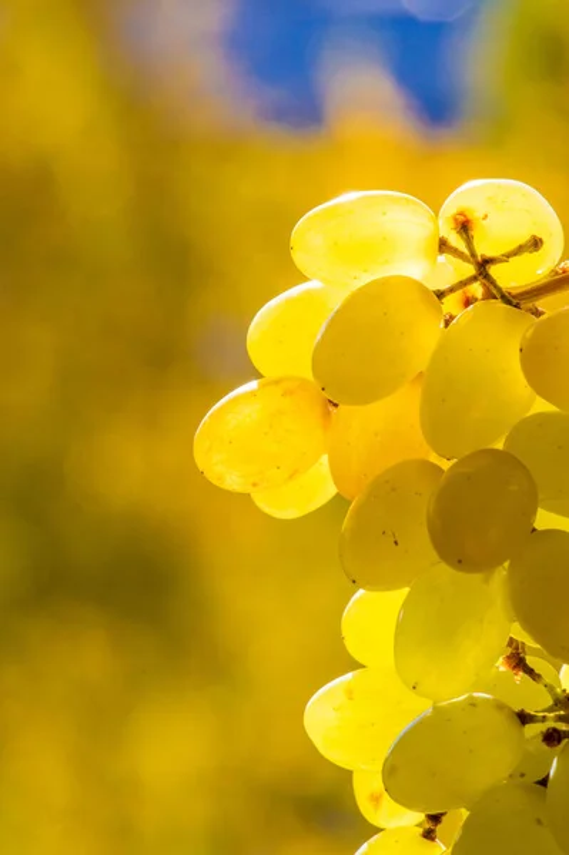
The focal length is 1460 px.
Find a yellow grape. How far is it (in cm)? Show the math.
Position in the image: (475, 381)
Opposite edges: (449, 458), (502, 304)
Apparent span = √((502 - 449)² + (458 - 304)²) = 163 px
Physical span ≈ 2.2 cm
Depth = focal length · physical span / apparent span = 1460 · 2.2 / 163 = 19.7 cm
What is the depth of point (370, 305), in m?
0.203
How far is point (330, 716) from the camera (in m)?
0.216
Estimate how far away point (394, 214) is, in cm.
21.0
